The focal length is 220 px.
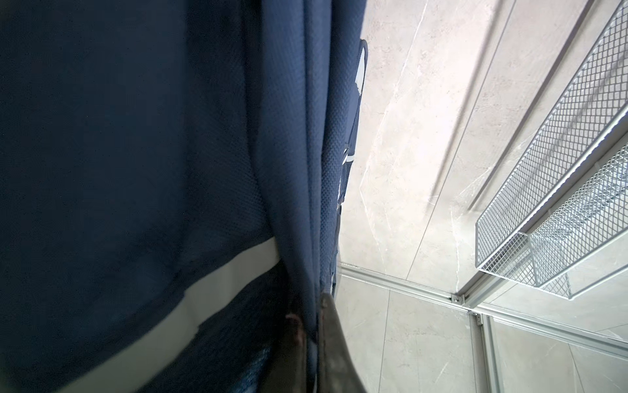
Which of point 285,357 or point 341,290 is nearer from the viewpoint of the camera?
point 285,357

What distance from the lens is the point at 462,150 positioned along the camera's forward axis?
0.373 metres

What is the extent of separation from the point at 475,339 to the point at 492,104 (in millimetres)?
710

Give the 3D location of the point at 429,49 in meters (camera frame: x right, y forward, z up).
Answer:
(0.154, 0.290, 0.170)

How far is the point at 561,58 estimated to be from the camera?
0.254 meters

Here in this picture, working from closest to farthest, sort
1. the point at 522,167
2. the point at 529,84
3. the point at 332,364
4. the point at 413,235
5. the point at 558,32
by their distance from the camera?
1. the point at 332,364
2. the point at 558,32
3. the point at 529,84
4. the point at 522,167
5. the point at 413,235

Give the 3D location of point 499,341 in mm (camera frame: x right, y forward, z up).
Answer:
(565, 665, -438)

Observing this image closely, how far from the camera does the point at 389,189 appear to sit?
493 mm

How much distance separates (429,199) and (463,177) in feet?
0.272

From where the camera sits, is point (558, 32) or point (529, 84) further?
point (529, 84)

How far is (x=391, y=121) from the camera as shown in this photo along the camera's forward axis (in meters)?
0.377

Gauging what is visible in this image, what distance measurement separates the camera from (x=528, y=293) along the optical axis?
599 mm

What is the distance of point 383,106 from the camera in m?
0.364

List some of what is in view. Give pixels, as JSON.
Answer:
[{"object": "student bag", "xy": [136, 136]}]

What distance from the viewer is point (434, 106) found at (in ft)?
1.107

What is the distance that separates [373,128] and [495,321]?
745 mm

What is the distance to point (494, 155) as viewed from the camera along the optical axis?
36.2 cm

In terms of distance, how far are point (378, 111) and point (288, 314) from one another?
0.355 meters
